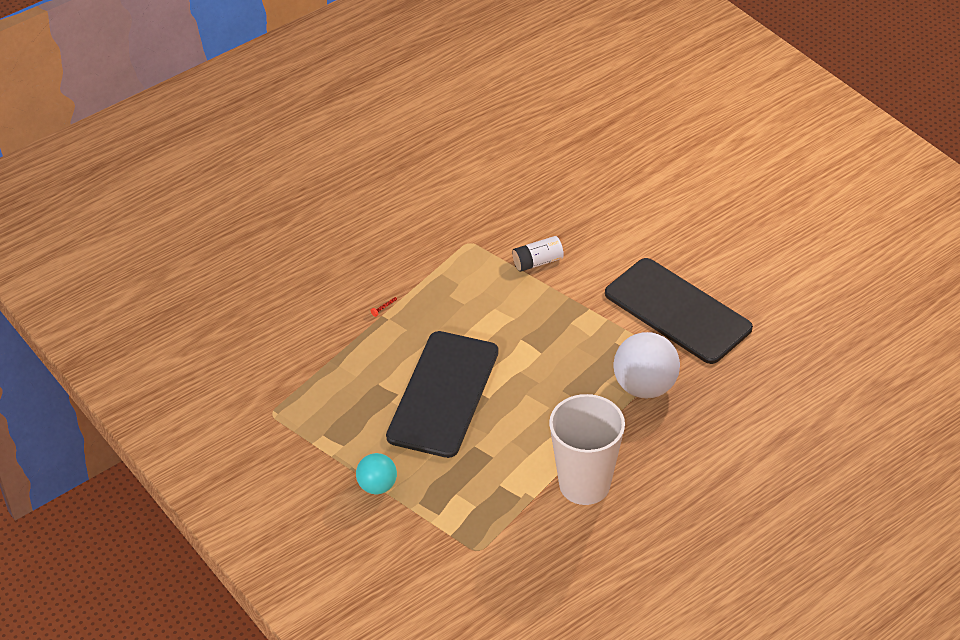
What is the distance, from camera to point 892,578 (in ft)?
5.696

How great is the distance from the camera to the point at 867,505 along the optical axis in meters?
1.794

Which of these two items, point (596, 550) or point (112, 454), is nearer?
point (596, 550)

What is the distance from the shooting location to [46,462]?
2521 mm

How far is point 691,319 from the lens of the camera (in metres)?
1.952

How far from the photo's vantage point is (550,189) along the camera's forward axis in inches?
82.79

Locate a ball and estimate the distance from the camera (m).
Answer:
[376,473], 1.785 m

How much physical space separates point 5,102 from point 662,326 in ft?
2.592

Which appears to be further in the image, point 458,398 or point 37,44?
point 37,44

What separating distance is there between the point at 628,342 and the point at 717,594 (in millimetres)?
278

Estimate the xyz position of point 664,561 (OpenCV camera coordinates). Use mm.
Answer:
(174, 228, 1754)

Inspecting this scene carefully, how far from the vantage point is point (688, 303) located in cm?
196.8

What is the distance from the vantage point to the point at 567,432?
1793 mm

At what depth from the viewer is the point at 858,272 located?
2006mm

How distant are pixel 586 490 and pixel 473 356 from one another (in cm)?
21.9

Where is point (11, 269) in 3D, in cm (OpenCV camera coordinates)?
(-51.1, -5.5, 203.1)

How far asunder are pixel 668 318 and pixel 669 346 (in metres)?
0.100

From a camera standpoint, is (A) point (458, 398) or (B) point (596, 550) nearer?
(B) point (596, 550)
